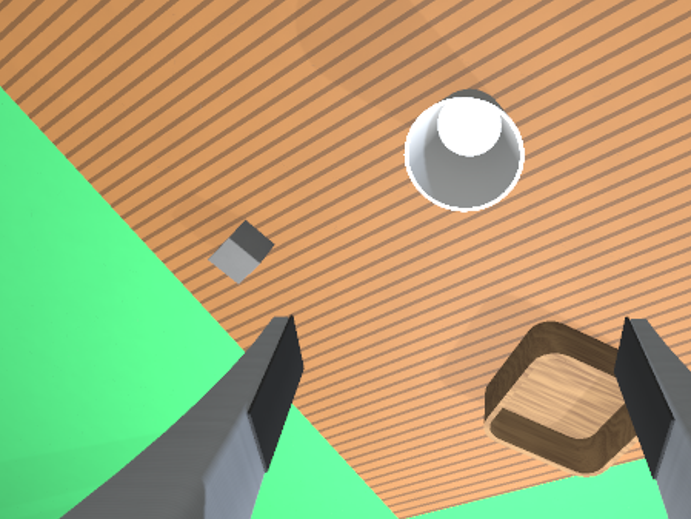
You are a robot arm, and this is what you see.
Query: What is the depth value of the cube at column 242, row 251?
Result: The distance from the camera to the cube at column 242, row 251 comes out to 524 mm.
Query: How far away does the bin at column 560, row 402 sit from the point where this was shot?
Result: Relative to the camera, the bin at column 560, row 402 sits at a depth of 567 mm.
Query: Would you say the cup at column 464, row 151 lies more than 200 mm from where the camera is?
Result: Yes
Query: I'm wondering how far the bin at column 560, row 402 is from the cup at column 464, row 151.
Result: The distance from the cup at column 464, row 151 to the bin at column 560, row 402 is 328 mm.
